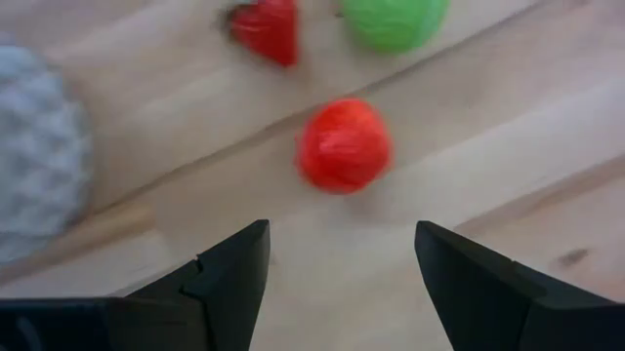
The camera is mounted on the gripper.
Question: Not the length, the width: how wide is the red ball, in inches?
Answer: approximately 1.7 inches

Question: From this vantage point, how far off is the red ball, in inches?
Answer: approximately 5.3 inches

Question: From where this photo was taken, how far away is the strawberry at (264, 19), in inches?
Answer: approximately 5.4 inches

